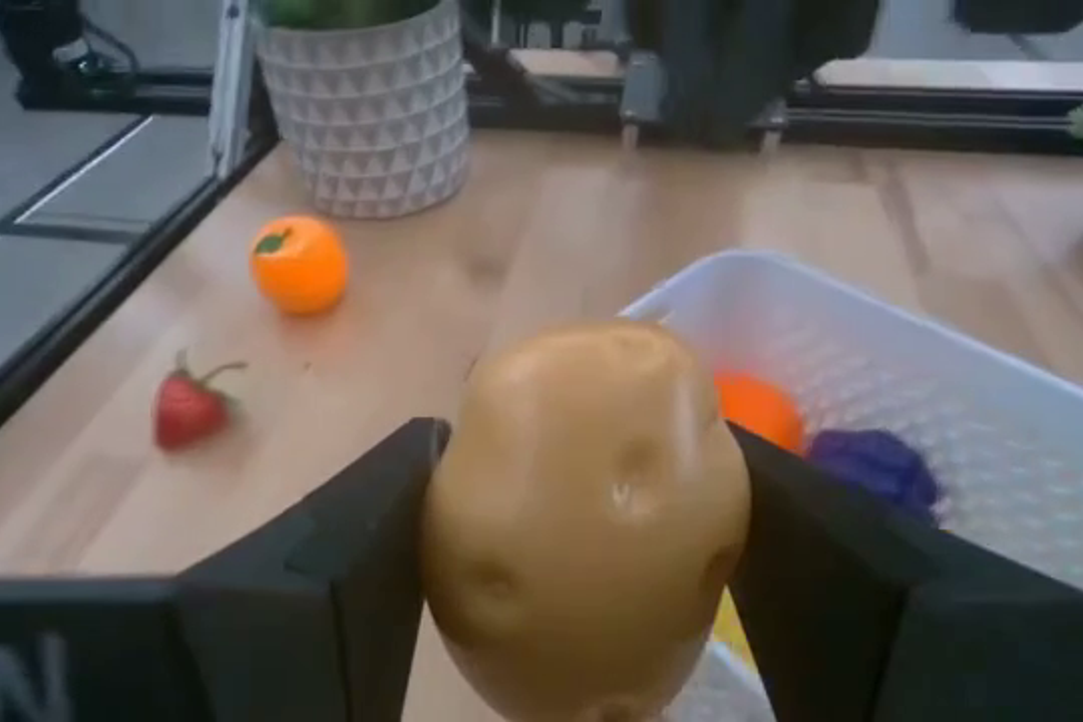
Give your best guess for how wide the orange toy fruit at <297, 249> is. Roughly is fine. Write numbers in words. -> fifty-two millimetres
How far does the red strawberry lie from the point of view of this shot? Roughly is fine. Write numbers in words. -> three hundred one millimetres
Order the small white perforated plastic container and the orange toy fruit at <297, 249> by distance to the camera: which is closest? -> the small white perforated plastic container
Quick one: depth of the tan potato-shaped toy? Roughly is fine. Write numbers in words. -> seventy-five millimetres
